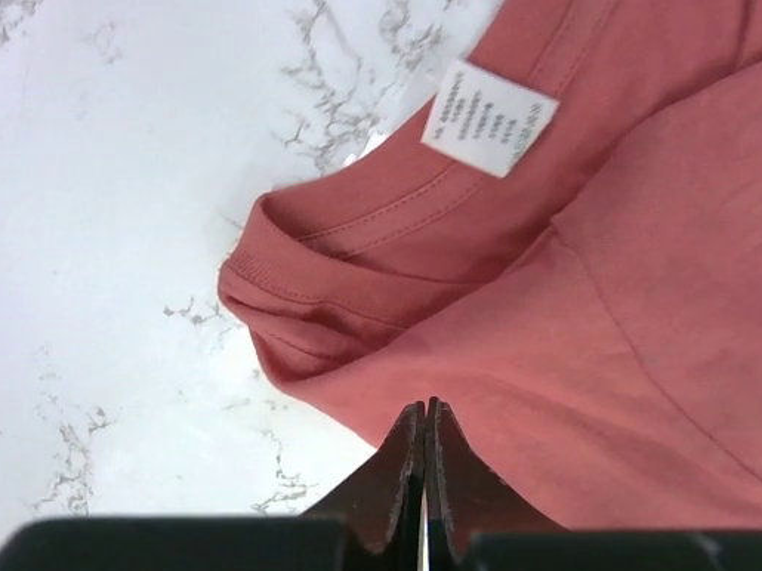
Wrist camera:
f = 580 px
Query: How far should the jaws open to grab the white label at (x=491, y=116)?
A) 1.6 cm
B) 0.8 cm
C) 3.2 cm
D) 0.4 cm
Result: C) 3.2 cm
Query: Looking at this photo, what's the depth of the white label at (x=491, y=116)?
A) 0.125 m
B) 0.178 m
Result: B) 0.178 m
